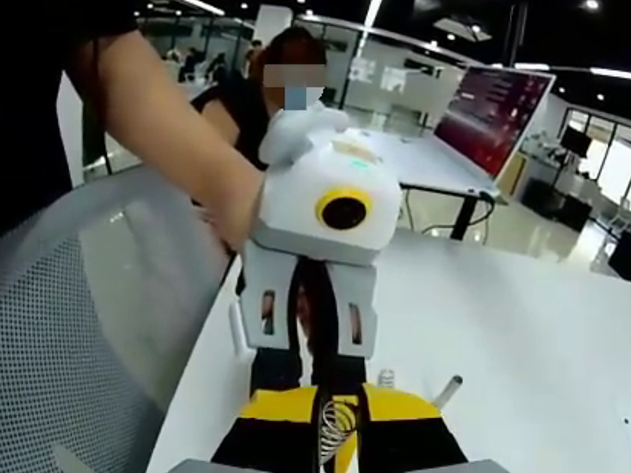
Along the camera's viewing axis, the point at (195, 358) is 29 centimeters out.
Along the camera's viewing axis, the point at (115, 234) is 25 centimeters out.
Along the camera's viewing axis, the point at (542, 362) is 36 centimeters out.
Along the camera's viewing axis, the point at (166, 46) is 459 centimeters out.
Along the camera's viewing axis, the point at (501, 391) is 31 centimeters out.
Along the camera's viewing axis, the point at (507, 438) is 25 centimeters out.
